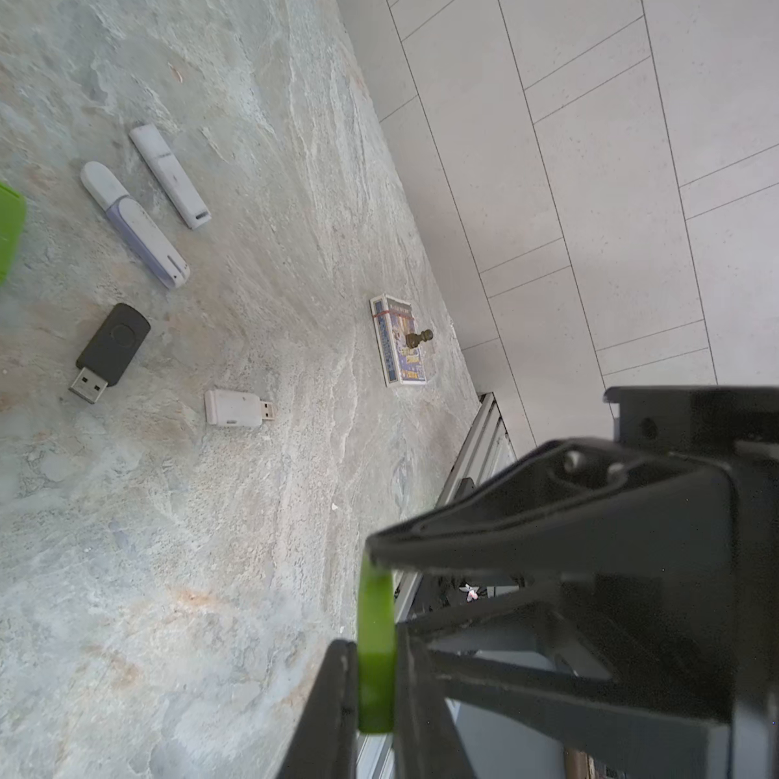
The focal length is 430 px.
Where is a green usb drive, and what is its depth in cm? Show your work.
Pixel: (377, 607)
Edge pixels: (376, 565), (376, 735)
Apparent span = 735 − 565 = 170 px
Real span ≈ 3.6 cm
Depth = focal length × real span ÷ apparent span = 430 × 3.6 ÷ 170 = 9.1 cm
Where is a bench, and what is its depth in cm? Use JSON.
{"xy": [78, 539], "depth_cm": 18.7}
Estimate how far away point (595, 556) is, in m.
0.104
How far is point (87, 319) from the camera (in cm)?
20.9
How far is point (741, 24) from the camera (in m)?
0.447
